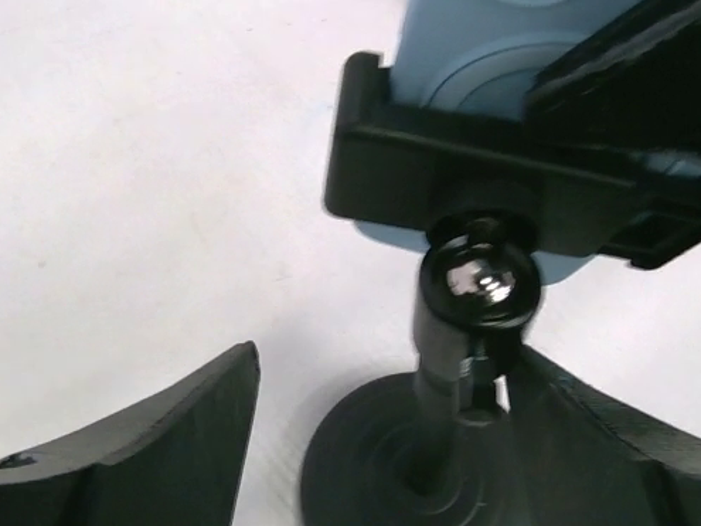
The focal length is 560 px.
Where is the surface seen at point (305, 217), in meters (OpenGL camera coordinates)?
(-0.025, 0.025, -0.322)

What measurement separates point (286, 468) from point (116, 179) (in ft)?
0.592

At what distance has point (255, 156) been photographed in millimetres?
333

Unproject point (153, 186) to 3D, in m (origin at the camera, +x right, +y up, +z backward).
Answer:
(-0.108, 0.042, -0.315)

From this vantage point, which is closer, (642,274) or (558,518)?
(558,518)

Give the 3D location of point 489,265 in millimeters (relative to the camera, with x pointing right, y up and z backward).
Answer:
(29, -1, -116)

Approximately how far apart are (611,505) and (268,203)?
267 millimetres

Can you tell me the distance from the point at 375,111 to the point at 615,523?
86 mm

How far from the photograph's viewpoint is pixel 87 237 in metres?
0.298

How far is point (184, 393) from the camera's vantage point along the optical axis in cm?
10.8

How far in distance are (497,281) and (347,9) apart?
33.2 centimetres

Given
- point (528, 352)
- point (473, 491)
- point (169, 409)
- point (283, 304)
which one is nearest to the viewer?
point (169, 409)

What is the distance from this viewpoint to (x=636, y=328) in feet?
1.062

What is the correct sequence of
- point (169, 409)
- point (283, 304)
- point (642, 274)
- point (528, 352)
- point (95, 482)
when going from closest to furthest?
1. point (95, 482)
2. point (169, 409)
3. point (528, 352)
4. point (283, 304)
5. point (642, 274)

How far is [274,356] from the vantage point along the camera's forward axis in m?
0.286

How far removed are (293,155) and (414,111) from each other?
0.229 m

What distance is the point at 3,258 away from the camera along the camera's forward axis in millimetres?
287

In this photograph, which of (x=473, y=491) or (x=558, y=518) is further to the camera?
(x=473, y=491)

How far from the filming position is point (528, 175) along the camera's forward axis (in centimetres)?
11.5

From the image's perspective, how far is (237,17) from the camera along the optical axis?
37.4 centimetres

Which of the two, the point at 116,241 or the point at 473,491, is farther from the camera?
the point at 116,241

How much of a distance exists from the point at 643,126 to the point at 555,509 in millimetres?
75

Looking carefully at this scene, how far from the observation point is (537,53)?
101mm
